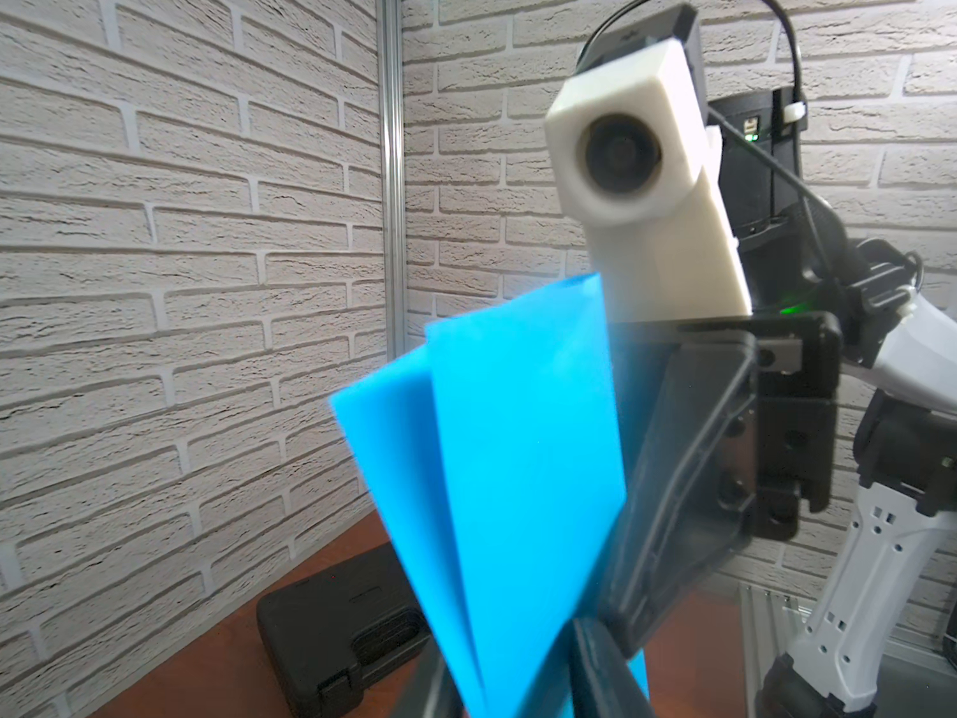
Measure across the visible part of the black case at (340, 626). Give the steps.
Actual size ≈ 16.9 cm
Endpoints: (317, 573), (367, 686)
Size in the image = √((367 - 317)² + (686 - 573)²) = 124 px
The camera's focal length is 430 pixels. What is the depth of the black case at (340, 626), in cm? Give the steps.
Distance from the camera = focal length · actual size / size in the image = 430 · 16.9 / 124 = 58.6 cm
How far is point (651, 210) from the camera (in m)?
0.115
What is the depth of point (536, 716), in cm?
8.4
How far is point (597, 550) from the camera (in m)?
0.094
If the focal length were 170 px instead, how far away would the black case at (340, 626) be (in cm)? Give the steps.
Distance from the camera = focal length · actual size / size in the image = 170 · 16.9 / 124 = 23.2 cm
